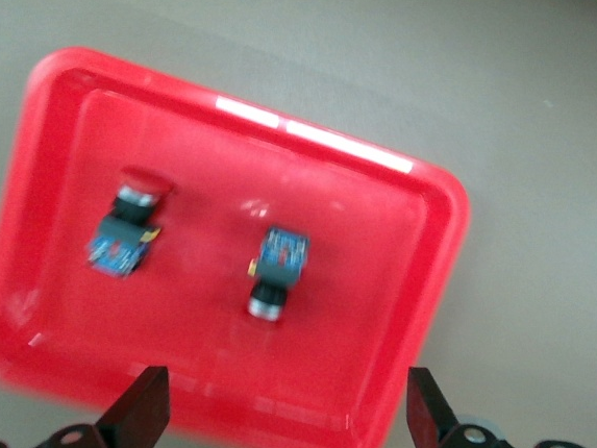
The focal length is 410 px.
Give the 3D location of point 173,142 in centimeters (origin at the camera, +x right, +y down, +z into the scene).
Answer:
(-9.7, -6.4, 31.7)

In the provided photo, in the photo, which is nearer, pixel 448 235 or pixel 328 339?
pixel 448 235

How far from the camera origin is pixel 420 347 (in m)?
0.347

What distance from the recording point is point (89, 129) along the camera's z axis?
315 mm

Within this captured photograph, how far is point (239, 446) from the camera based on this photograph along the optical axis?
1.077 ft

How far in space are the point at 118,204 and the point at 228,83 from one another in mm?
121

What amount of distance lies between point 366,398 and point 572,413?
7.71 inches

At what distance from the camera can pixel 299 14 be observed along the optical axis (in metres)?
0.302

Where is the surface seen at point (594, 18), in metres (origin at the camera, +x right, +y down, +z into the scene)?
(0.231, -0.161, 0.303)

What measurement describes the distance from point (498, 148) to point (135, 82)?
0.914ft

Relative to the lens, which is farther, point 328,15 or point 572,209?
point 572,209

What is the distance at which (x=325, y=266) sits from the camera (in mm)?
335

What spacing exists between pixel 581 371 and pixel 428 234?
199 mm

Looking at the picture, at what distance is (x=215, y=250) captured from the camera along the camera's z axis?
332mm

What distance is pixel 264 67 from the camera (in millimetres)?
308

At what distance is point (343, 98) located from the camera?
0.312m

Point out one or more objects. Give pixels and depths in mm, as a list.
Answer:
- red tray (374,229): 329 mm
- red-capped button (129,229): 296 mm
